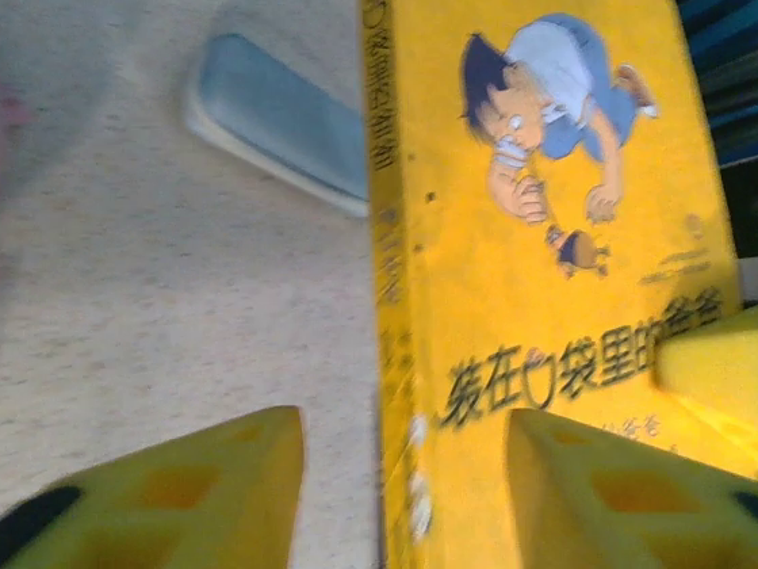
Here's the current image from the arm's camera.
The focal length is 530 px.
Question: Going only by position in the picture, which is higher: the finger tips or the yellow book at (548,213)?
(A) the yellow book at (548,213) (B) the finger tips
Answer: (A) the yellow book at (548,213)

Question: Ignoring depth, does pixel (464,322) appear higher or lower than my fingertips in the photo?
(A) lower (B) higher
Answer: (B) higher

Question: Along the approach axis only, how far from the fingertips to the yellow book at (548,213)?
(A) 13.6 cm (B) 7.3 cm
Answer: (B) 7.3 cm

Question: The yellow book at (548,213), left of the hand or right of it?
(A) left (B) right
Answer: (B) right

